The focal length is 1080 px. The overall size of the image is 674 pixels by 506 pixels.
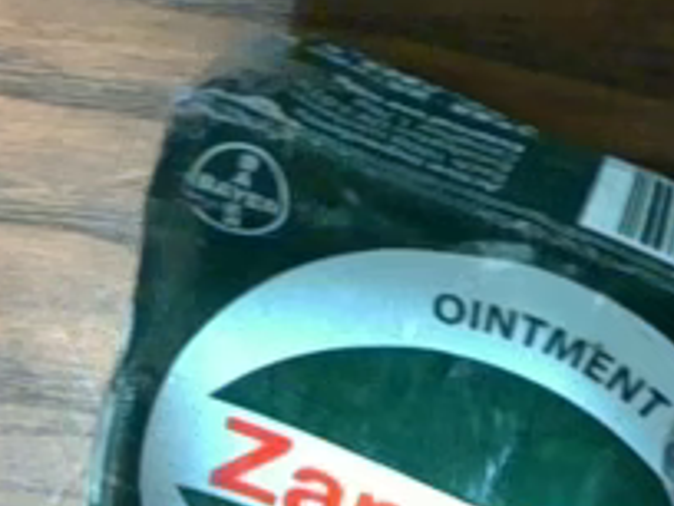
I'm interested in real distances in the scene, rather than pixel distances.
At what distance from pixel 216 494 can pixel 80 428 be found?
3.8cm

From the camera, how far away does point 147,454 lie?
0.302 feet

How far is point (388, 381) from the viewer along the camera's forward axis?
0.082 meters

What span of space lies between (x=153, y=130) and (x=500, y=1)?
0.120 ft

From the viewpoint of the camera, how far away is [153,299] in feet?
0.288

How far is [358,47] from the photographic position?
0.329 feet

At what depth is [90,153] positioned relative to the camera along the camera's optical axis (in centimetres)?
11.3

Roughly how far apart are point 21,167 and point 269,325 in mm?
43

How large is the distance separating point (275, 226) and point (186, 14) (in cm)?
3.2

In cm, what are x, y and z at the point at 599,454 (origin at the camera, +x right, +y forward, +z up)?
(1.9, 7.8, -1.5)

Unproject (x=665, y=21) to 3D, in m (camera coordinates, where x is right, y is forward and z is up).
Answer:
(0.028, 0.090, 0.020)

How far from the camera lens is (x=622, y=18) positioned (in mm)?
91

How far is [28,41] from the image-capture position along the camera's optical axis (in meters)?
0.111

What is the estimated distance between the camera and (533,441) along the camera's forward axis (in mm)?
79

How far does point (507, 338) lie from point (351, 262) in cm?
1.3

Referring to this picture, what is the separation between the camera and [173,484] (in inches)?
3.62

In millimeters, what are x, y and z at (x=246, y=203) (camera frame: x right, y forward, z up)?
(-6, 82, 4)
